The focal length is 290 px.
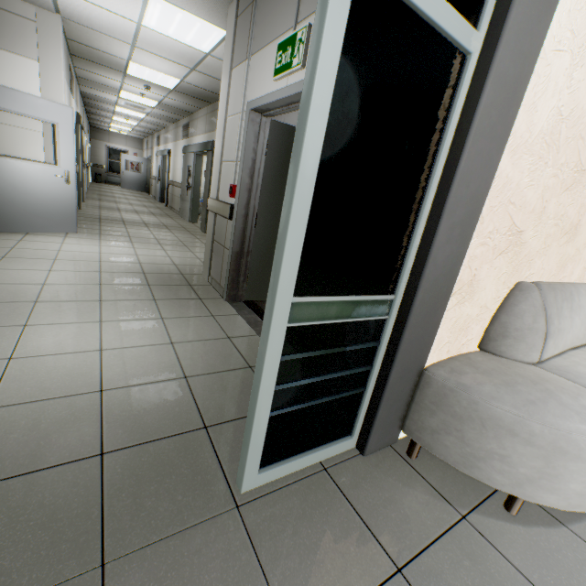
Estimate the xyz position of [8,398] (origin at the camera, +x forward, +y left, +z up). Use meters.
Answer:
(1.62, 1.57, -0.59)

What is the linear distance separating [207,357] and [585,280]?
144 inches

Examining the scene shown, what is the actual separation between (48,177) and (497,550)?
22.0 feet

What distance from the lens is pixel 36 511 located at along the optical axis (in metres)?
1.14

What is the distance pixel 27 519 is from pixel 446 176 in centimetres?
217

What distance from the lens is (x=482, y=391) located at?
145cm

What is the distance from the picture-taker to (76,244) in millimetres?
4766

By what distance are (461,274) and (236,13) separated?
3.75 meters

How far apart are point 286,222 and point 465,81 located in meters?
0.96

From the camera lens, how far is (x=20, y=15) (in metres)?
4.28

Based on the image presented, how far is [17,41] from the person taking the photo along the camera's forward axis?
4352 mm

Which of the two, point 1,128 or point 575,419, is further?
point 1,128

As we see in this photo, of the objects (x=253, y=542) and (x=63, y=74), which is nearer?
(x=253, y=542)

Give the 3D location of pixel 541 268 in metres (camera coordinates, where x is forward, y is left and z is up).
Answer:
(2.17, -1.84, 0.18)

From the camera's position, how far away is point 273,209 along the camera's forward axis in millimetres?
3471

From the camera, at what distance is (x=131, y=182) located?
1838cm

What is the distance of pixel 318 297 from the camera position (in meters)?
1.20

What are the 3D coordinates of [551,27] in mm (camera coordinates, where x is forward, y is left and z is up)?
(1265, -1116, 1148)

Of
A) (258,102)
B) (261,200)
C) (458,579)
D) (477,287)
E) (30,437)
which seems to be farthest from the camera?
(261,200)

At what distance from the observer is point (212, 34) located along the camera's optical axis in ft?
13.5

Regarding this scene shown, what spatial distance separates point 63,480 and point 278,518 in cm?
95

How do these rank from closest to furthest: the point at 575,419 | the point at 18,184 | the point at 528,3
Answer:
the point at 528,3
the point at 575,419
the point at 18,184

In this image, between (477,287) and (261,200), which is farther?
(261,200)
